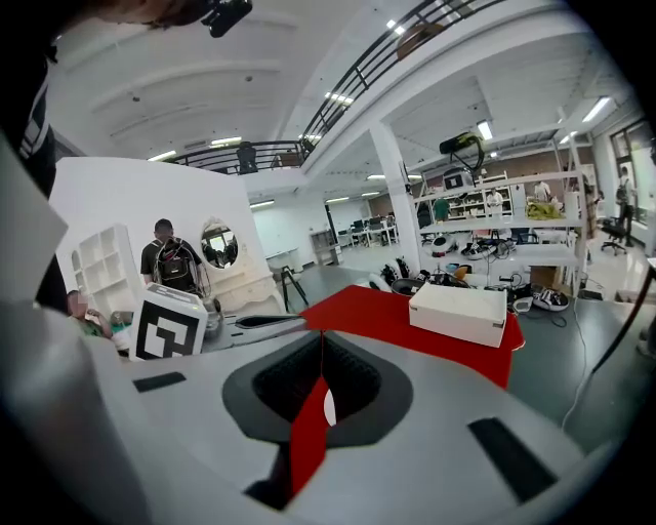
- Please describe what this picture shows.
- A wide-angle view from a gripper shows a large indoor room with a red surface holding a pale container, cluttered shelves, a person wearing a backpack, and a railed upper level.
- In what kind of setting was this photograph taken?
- It was taken in a spacious indoor workspace with shelving, desks and a railed upper level.
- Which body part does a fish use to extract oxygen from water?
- A fish uses its gills to extract oxygen from water.
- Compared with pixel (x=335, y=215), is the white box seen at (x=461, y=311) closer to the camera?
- Yes
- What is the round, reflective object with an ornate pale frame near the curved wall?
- A mirror
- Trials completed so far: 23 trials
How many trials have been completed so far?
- 23 trials
